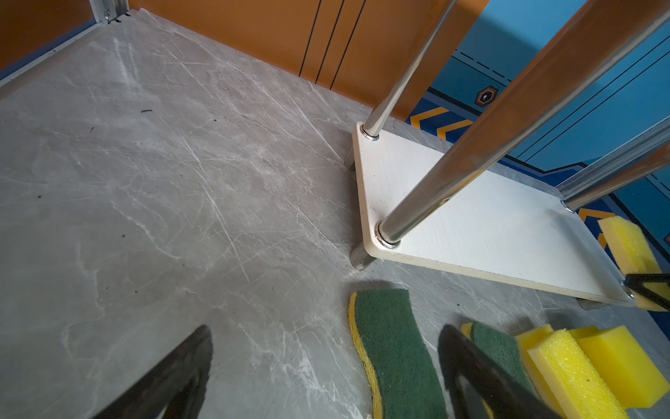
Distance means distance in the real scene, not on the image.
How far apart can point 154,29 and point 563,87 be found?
536 mm

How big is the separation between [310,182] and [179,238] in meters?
0.172

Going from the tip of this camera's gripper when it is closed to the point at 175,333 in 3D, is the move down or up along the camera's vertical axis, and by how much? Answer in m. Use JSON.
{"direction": "down", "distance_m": 0.046}

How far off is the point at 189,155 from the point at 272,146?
0.108 m

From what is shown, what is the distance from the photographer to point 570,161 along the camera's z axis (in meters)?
0.681

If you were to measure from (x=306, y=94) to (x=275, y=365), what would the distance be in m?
0.420

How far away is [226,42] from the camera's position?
1.537 feet

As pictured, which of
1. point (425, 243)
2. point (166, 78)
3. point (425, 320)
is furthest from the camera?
point (166, 78)

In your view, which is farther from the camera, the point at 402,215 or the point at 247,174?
the point at 247,174

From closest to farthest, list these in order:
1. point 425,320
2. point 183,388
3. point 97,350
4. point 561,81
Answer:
point 183,388, point 561,81, point 97,350, point 425,320

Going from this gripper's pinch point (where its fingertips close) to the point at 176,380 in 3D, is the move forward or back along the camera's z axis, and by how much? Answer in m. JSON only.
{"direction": "back", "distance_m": 0.023}

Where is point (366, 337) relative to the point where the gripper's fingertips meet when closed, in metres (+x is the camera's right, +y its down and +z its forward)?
(0.039, 0.066, 0.129)

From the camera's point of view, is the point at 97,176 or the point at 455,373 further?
the point at 97,176

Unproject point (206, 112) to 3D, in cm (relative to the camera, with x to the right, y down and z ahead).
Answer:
(-17.1, -12.3, 33.3)

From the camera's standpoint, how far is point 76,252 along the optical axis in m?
0.193

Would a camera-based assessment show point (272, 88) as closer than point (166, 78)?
No

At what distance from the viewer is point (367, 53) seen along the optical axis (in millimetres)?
480

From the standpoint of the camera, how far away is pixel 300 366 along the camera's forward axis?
8.25 inches

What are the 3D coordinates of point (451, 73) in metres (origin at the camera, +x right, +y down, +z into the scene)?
(0.268, -0.265, 0.505)

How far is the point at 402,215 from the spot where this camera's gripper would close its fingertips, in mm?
146

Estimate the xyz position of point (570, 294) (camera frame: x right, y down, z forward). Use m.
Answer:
(0.341, 0.117, 0.328)

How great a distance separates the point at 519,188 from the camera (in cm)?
43.3

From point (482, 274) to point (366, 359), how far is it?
16.6 cm

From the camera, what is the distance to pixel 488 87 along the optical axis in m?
0.527

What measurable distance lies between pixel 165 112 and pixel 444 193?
342mm

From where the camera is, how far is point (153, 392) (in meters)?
0.062

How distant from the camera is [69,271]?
0.608 ft
